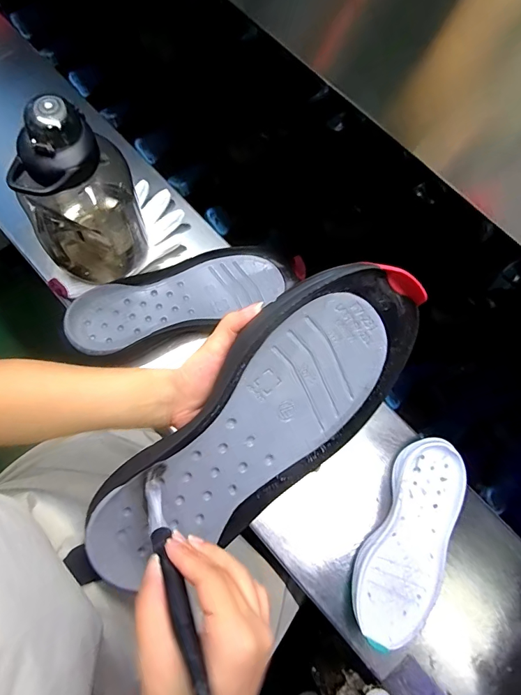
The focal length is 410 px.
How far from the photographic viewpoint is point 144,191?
601 millimetres

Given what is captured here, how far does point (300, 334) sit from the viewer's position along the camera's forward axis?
1.004ft

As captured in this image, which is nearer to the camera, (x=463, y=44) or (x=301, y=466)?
(x=301, y=466)

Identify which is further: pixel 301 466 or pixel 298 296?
pixel 301 466

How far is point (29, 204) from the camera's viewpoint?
44.7cm

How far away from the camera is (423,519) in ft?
1.571

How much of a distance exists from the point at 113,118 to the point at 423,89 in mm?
495

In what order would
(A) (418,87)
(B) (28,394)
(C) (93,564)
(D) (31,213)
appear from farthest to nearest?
(A) (418,87) > (D) (31,213) > (B) (28,394) > (C) (93,564)

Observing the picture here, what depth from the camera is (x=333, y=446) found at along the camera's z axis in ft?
1.072

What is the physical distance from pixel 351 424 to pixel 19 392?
26.6 centimetres

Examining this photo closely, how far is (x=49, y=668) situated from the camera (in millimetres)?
215

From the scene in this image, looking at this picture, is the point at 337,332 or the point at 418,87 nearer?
the point at 337,332

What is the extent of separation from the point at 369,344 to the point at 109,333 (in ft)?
1.144

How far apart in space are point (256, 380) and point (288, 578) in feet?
1.130

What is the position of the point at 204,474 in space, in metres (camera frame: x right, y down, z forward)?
(-0.046, 0.102, 0.319)

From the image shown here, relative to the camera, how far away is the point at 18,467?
0.443 metres

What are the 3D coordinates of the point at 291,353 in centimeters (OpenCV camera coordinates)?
(2.2, 0.5, 31.0)

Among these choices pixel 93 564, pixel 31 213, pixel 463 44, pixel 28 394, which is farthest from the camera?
pixel 463 44

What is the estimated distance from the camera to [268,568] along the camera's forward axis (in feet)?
1.705

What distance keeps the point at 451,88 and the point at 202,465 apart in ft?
1.810

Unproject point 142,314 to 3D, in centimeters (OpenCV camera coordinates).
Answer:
(-15.8, -4.3, 53.5)

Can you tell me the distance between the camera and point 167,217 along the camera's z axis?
595 millimetres

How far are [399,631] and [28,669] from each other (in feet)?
1.269
